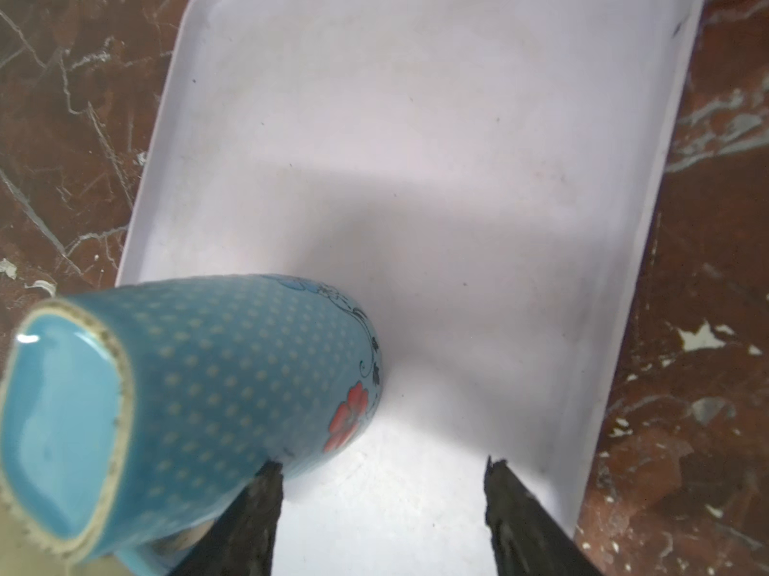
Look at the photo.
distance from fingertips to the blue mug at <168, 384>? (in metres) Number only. 0.060
